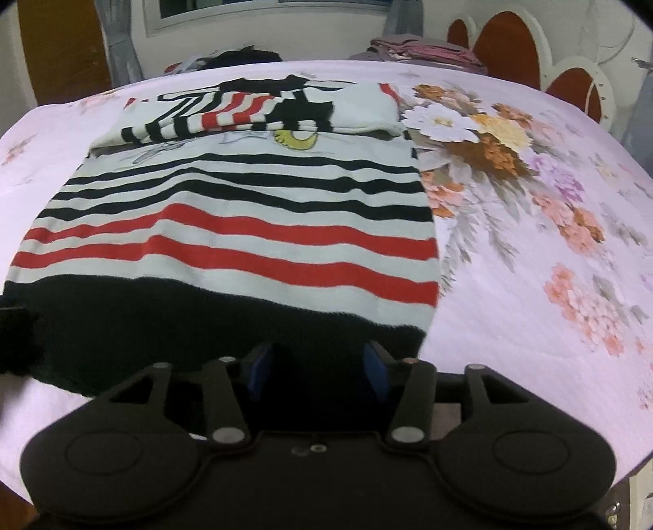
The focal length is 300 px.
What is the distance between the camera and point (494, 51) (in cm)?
104.4

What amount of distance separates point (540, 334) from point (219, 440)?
0.21 metres

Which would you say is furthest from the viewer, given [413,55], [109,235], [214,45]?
[214,45]

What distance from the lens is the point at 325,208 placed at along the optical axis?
0.785 ft

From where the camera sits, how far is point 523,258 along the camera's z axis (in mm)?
217

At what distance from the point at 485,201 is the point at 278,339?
0.780 ft

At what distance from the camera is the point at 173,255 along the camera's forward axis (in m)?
0.20

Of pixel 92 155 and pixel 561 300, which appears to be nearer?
pixel 561 300

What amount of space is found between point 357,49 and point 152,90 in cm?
167.3

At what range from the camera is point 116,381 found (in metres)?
0.14

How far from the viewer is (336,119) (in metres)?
0.33

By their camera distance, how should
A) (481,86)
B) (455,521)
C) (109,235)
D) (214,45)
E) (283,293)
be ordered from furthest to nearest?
(214,45), (481,86), (109,235), (283,293), (455,521)

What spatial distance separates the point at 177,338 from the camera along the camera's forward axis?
0.16m

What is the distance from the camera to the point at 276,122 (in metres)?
0.33

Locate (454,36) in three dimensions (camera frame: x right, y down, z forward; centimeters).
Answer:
(87.5, -158.2, 135.6)

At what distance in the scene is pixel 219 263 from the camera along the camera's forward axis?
0.657 feet

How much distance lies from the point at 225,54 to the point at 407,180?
1.49 meters

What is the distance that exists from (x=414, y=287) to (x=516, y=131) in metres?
0.42

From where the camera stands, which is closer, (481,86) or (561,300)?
(561,300)

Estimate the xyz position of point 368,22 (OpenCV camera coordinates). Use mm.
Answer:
(317, -1686, 1446)

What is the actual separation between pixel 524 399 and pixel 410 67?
2.514 feet

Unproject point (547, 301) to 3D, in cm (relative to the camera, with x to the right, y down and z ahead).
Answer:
(17.9, 1.8, 19.0)

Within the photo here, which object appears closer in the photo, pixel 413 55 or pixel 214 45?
pixel 413 55
